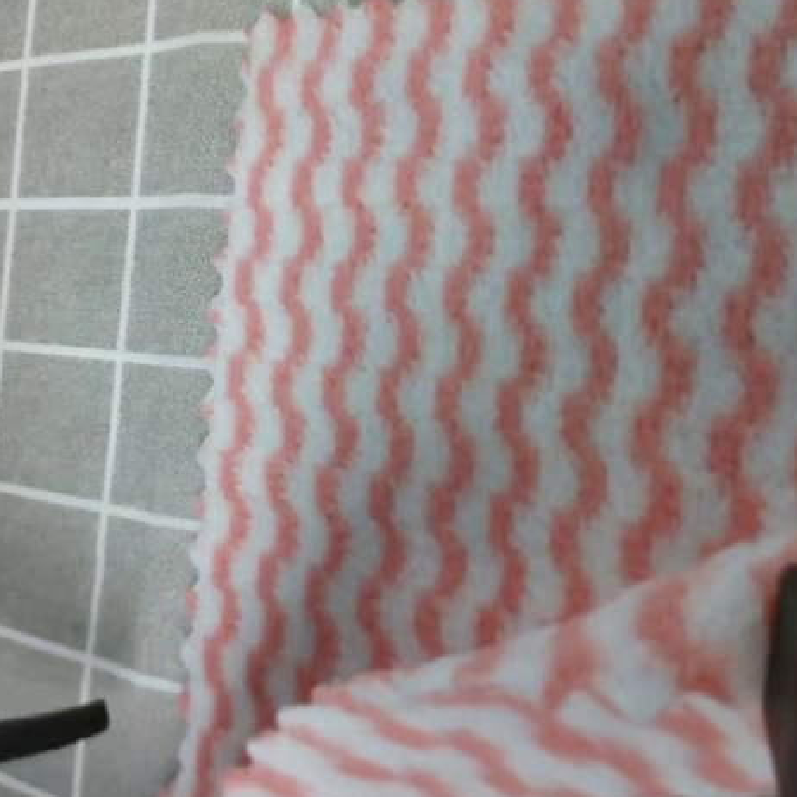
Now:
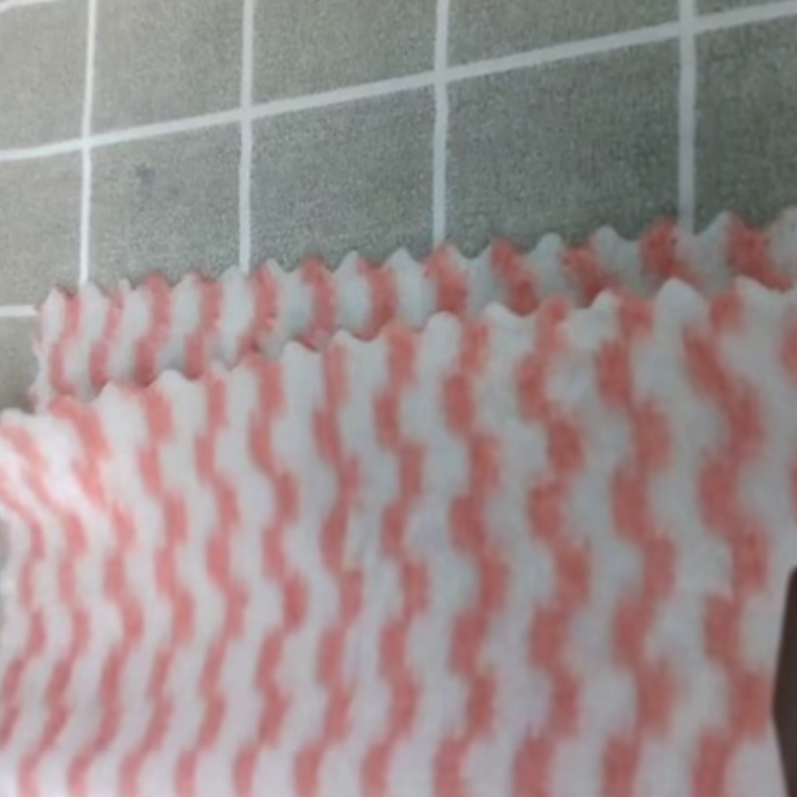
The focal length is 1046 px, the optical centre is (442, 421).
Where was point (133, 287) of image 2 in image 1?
[354, 5]
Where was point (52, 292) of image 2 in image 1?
[263, 15]
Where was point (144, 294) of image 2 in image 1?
[366, 11]
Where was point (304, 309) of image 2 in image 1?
[545, 19]
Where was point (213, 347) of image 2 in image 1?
[439, 63]
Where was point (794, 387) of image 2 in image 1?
out of view
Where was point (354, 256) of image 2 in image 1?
out of view
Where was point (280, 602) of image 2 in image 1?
[504, 313]
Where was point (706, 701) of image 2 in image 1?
out of view
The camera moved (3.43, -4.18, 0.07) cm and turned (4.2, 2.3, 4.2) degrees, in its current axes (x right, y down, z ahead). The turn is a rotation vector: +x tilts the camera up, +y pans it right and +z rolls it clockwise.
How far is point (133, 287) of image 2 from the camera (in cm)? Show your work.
Match in image 1: (354, 5)
Lens distortion: small
Corrected for the turn = (354, 5) rotated by (-4.2, -2.3, -4.2) degrees = (287, 99)
Parallax in y = 99 - 287 = -188 px
Pixels from centre = 99 - 421 = -322 px
Depth = (focal length * move down - pixels from centre * move ahead) / parallax = (1046 * (-4.18) - (-322) * 0.07) / (-188) = (-4372.28 - (-22.54)) / (-188) = -4349.74 / (-188) = 23.1 cm
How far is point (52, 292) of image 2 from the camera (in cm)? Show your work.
Match in image 1: (263, 15)
Lens distortion: small
Corrected for the turn = (263, 15) rotated by (-4.2, -2.3, -4.2) degrees = (198, 113)
Parallax in y = 113 - 292 = -179 px
Pixels from centre = 113 - 421 = -308 px
Depth = (focal length * move down - pixels from centre * move ahead) / parallax = (1046 * (-4.18) - (-308) * 0.07) / (-179) = (-4372.28 - (-21.56)) / (-179) = -4350.72 / (-179) = 24.3 cm
